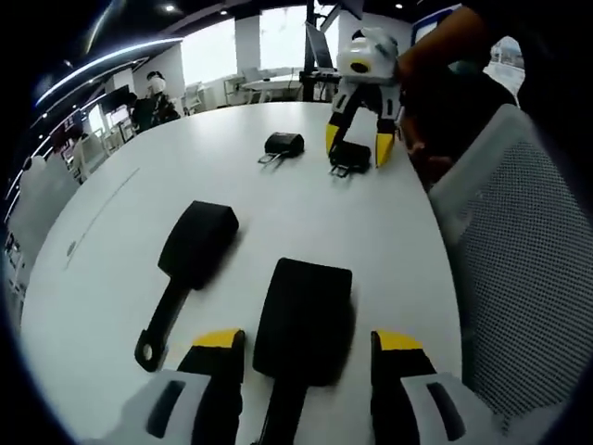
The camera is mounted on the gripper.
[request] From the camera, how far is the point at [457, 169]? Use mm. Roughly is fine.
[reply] 182 mm
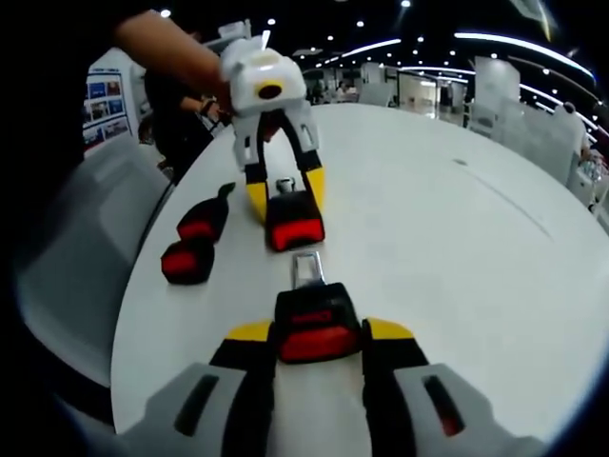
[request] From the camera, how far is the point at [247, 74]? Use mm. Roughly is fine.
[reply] 129 mm
